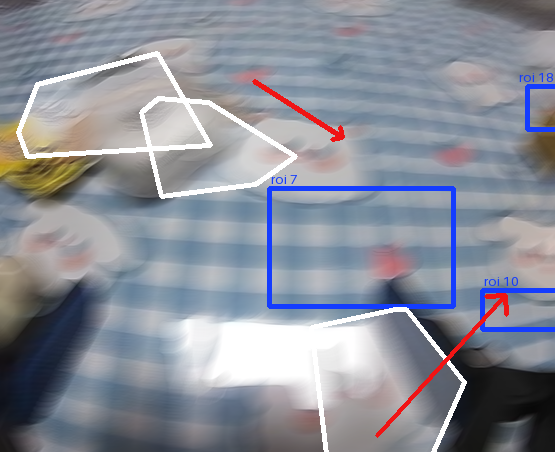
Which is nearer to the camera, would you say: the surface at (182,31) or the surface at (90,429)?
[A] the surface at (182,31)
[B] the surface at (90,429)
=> [B]
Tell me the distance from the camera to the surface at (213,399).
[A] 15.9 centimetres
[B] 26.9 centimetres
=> [A]
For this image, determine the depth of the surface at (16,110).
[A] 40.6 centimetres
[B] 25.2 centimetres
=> [B]
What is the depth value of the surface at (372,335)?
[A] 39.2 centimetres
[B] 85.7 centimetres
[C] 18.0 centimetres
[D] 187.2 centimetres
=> [C]
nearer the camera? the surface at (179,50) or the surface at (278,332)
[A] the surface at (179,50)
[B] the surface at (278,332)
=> [B]
